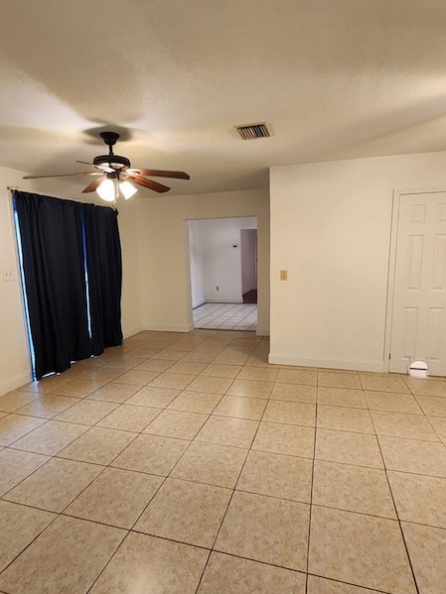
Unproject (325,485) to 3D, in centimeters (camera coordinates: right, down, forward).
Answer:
(64, 120, 216)

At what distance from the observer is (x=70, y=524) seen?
184cm

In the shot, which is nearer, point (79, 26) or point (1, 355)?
point (79, 26)

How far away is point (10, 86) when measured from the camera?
2017mm

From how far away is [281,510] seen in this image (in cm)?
195

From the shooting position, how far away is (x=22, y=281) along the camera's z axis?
396 cm

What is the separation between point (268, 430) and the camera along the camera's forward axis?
2.83 m

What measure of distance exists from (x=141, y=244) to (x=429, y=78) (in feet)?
16.7

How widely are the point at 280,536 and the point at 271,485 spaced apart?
0.40 m

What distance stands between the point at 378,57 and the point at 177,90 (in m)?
1.11

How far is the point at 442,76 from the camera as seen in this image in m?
2.12

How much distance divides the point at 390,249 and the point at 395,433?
2.11 metres

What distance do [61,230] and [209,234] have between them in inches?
223

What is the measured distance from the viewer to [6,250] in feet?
12.3

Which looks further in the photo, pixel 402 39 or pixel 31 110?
pixel 31 110

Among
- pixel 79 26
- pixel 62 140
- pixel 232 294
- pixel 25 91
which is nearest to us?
pixel 79 26

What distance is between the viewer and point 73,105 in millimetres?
2288

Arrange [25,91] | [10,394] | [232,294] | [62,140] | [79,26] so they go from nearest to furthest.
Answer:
[79,26] < [25,91] < [62,140] < [10,394] < [232,294]

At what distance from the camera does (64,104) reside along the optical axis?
2.27m

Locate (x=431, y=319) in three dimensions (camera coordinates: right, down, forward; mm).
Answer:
(2340, 274, 4000)

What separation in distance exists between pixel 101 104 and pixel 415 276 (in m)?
3.53

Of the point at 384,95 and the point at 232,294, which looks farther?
the point at 232,294

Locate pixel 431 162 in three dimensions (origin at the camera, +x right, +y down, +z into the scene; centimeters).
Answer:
(218, -140, 383)
